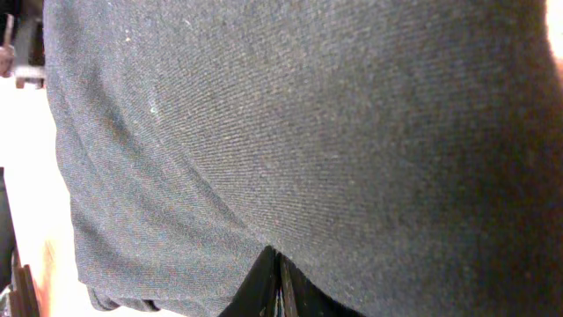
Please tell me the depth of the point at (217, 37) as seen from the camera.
~8.5 centimetres
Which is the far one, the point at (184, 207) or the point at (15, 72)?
the point at (15, 72)
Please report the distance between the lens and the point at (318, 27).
~6.6 centimetres
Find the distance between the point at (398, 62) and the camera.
~5.9 centimetres
